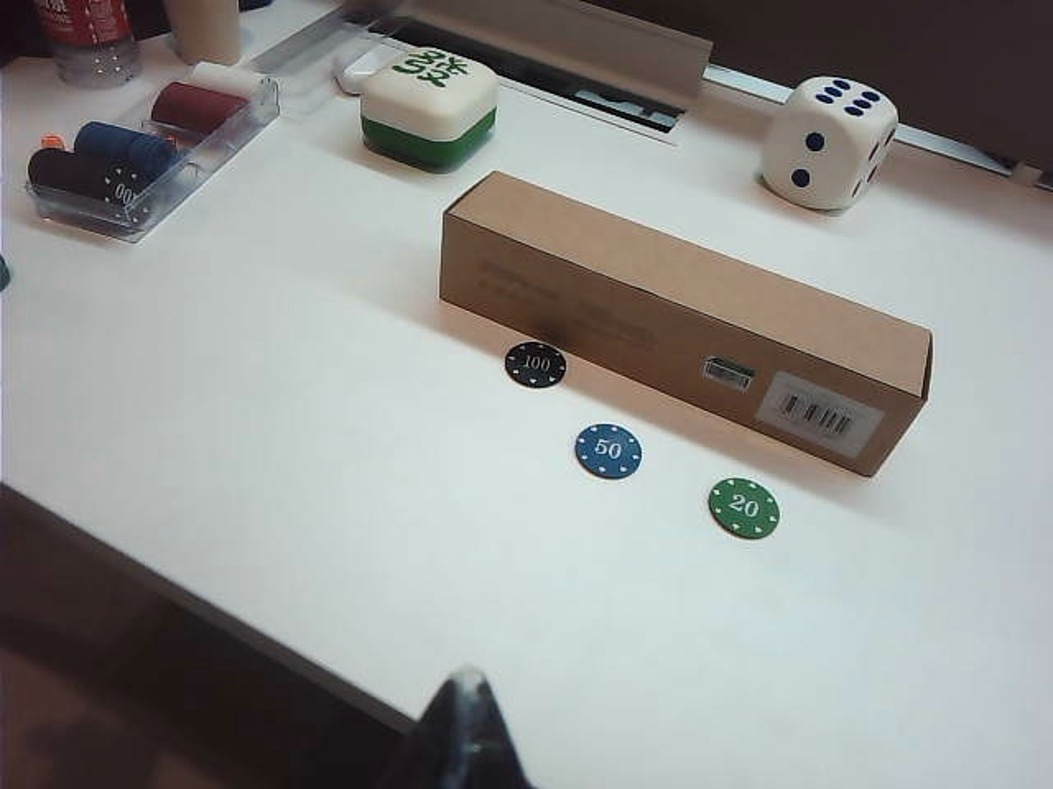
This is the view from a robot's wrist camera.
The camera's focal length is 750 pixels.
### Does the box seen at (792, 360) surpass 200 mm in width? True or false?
false

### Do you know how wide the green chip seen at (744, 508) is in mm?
38

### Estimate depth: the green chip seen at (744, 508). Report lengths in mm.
410

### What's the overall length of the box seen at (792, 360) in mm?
290

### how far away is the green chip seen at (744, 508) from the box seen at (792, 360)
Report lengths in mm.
86

